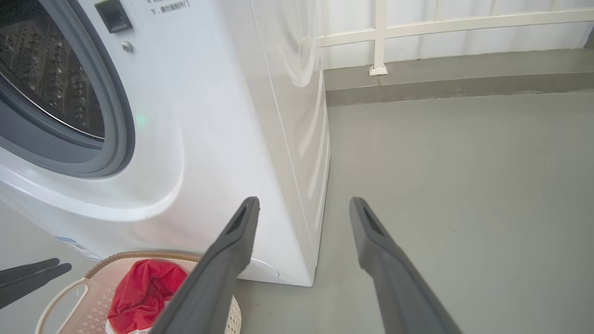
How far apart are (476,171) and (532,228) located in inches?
7.39

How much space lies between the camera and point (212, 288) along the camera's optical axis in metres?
0.07

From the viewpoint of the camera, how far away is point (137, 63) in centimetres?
19.0

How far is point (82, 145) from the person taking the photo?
367mm

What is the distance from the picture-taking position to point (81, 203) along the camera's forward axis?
14.88 inches

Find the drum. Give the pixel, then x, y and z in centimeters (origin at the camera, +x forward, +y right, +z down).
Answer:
(47, 79), at (44.4, -52.1, -22.1)

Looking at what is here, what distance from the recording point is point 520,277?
1.284 ft

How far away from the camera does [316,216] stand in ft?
1.52

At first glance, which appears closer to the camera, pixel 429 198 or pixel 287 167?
pixel 287 167

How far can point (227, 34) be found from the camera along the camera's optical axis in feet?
0.49

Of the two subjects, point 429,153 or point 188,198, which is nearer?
point 188,198

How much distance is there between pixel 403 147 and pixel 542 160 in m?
0.34

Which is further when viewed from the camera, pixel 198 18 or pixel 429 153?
pixel 429 153

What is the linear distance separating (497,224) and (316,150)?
416mm

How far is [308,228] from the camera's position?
385mm

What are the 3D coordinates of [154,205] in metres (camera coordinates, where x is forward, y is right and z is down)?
(0.331, -0.209, 0.030)

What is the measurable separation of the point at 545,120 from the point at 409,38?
0.60 meters

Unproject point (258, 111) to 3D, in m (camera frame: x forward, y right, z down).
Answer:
(0.194, -0.033, -0.063)
